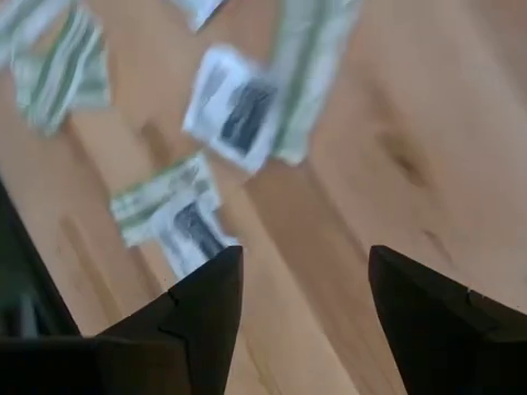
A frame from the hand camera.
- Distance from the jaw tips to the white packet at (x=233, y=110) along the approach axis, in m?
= 0.095
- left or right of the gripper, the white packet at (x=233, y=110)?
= left
